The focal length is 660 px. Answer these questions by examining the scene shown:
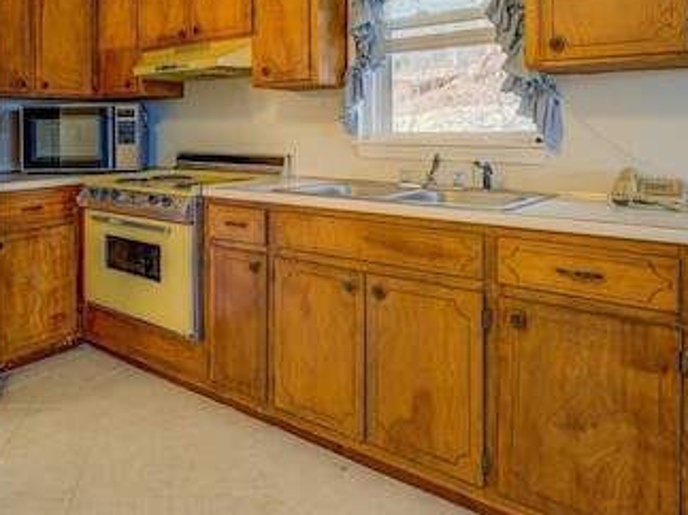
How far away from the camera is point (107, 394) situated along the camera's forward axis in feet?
9.48

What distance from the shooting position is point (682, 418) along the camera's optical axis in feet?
6.13

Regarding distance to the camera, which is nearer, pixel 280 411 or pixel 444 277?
pixel 444 277

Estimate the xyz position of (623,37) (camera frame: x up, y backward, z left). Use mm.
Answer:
(666, -2129, -812)

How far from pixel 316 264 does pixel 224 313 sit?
56cm

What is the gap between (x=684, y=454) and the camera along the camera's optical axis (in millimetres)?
1876

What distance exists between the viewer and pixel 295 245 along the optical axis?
8.22ft

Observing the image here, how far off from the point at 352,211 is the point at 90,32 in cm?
220

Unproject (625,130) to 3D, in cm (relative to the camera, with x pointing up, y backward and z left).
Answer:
(44, -244, -92)

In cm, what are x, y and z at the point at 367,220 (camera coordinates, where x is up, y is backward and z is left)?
(13, -231, -7)

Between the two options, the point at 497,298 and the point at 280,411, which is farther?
the point at 280,411

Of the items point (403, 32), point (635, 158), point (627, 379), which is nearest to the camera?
point (627, 379)

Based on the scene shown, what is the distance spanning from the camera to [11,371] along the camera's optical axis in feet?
10.0

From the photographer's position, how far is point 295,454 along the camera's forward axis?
2511 millimetres

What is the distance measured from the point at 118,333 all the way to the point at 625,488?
7.46 ft

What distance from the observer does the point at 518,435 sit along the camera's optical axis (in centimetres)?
211

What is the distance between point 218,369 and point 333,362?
0.63 metres

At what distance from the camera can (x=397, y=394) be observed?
233cm

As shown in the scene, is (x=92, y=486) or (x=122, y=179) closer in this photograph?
(x=92, y=486)

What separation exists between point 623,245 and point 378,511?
42.3 inches

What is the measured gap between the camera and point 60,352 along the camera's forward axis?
3334 mm

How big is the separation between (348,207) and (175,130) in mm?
1780

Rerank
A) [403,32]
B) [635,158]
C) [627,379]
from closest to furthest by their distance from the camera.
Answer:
1. [627,379]
2. [635,158]
3. [403,32]
